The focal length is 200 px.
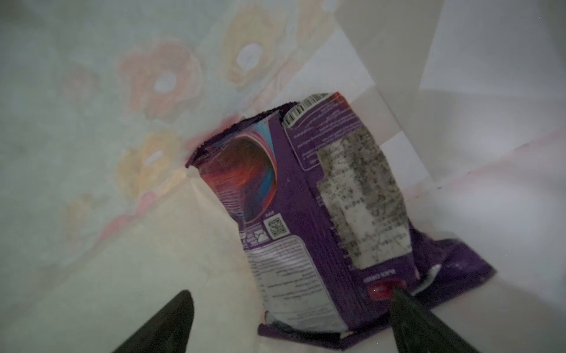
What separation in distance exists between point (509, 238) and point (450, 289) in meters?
0.050

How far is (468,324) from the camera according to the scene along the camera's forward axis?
0.407 feet

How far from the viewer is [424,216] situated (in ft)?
0.578

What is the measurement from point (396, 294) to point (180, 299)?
0.093 metres

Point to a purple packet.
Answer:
(306,199)

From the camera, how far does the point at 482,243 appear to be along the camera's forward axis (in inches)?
5.60

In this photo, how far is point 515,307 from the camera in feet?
0.381

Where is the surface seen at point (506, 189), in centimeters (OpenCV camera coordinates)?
(16.6, 0.2, 15.2)

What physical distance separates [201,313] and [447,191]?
32.7 centimetres

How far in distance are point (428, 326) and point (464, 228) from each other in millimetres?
123

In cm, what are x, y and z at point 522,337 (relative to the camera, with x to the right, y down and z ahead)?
(12.9, 7.9, 10.9)

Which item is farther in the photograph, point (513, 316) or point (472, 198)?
point (472, 198)

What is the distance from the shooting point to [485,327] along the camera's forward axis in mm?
119

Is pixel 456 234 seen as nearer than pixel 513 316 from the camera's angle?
No

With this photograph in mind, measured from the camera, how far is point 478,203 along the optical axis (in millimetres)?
157

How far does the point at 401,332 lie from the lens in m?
0.082

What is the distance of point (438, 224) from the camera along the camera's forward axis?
0.166m
